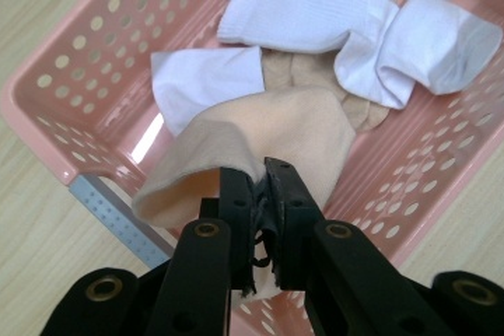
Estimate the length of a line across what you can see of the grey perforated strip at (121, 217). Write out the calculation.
Real span ≈ 1.3 cm
Opposite edges: (110, 230), (129, 209)
Apparent span = √((129 - 110)² + (230 - 209)²) = 28 px
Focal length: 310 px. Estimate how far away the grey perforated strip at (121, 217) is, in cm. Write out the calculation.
Distance = focal length × real span / apparent span = 310 × 1.3 / 28 = 14.4 cm
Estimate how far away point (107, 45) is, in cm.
19.5
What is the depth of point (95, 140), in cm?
21.9
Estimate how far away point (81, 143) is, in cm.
19.2
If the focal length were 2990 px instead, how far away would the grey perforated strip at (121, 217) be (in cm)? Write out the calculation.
Distance = focal length × real span / apparent span = 2990 × 1.3 / 28 = 138.8 cm
